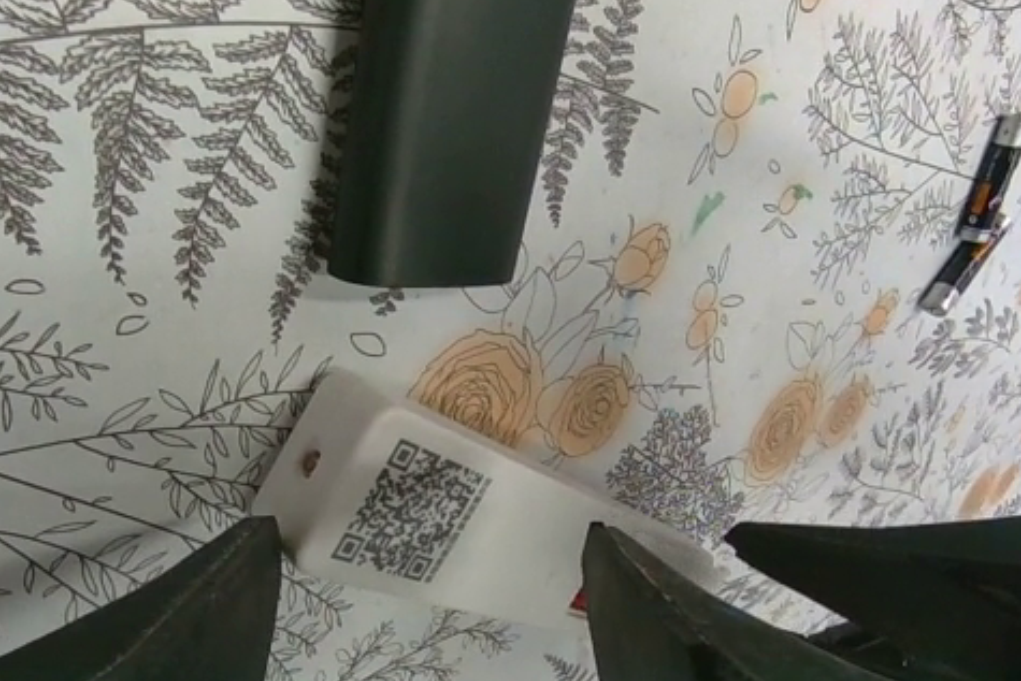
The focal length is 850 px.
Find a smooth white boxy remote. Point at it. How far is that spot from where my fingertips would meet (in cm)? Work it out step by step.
Where the fingertips would meet: at (431, 539), depth ≈ 14.9 cm
Smooth white boxy remote: at (392, 499), depth ≈ 15.4 cm
Forward = object depth − fingertip depth = 15.4 − 14.9 = 0.5 cm
Right of the fingertips ≈ -0.7 cm
Down from the fingertips ≈ -0.7 cm
Straight-line distance = √(forward² + right² + down²) = √(0.5² + (-0.7)² + (-0.7)²) = 1.1 cm
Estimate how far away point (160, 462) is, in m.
0.147
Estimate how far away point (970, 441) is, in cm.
41.7
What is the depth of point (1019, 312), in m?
0.379
